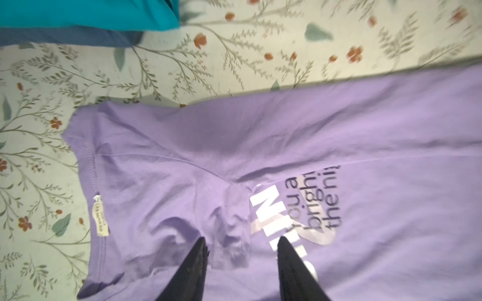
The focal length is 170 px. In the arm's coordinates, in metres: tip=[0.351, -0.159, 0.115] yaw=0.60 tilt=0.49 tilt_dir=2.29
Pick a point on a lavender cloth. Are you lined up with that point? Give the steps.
Lavender cloth: at (385, 136)
Where the gripper would land: (245, 200)
Error right in the image ≈ 0.152 m
Error up in the image ≈ 0.066 m
Image right, in the arm's axes = (cos(yaw), sin(yaw)) = (cos(0.60), sin(0.60)) = (0.825, 0.565)
Image up, in the arm's axes = (-sin(yaw), cos(yaw)) = (-0.565, 0.825)
Move = error right × image right + error up × image up = 0.152 × (0.825, 0.565) + 0.066 × (-0.565, 0.825) = (0.088, 0.140) m
Goal = tip + move = (0.351, -0.159) + (0.088, 0.140) = (0.439, -0.019) m
Length of the move = √(0.088² + 0.140²) = 0.165 m
Lined up (within 0.02 m)? 0.165 ≥ 0.02, so no
